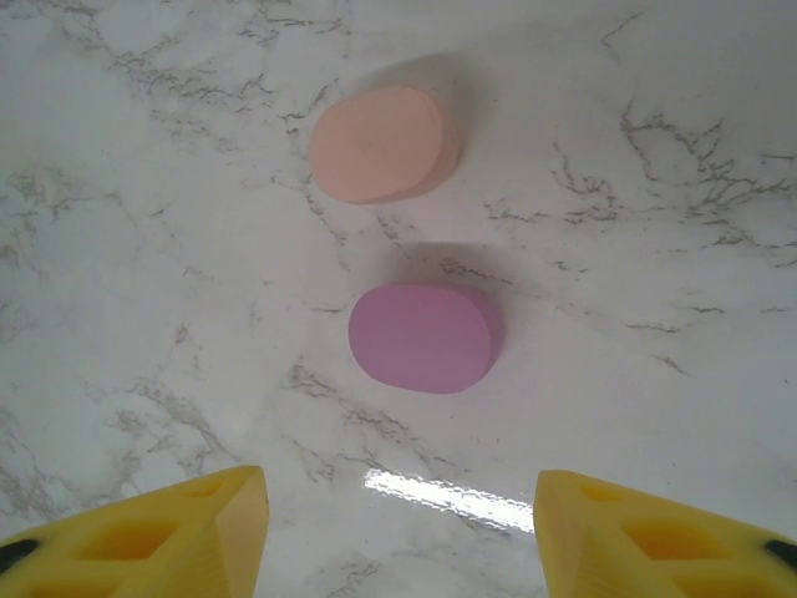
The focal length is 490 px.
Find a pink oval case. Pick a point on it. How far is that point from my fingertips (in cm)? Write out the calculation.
Where the fingertips would meet: pixel (400, 489), depth ≈ 9.3 cm
Pink oval case: pixel (425, 336), depth ≈ 18.2 cm
Ahead = object depth − fingertip depth = 18.2 − 9.3 = 8.9 cm
Right of the fingertips ≈ 0.9 cm
Down from the fingertips ≈ -2.3 cm
Straight-line distance = √(ahead² + right² + down²) = √(8.9² + 0.9² + (-2.3)²) = 9.2 cm
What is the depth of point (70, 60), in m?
0.305
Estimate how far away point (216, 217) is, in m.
0.260
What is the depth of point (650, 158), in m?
0.164
